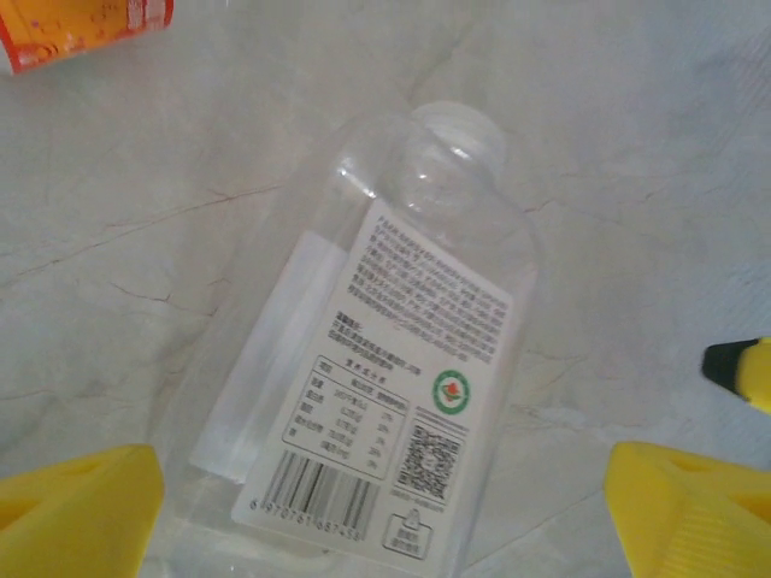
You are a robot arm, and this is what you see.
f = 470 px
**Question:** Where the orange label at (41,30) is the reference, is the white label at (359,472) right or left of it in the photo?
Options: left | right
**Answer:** right

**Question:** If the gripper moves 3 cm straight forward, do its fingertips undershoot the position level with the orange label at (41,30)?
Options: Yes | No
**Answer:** Yes

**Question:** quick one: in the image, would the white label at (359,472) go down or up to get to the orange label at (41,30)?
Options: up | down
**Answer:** up

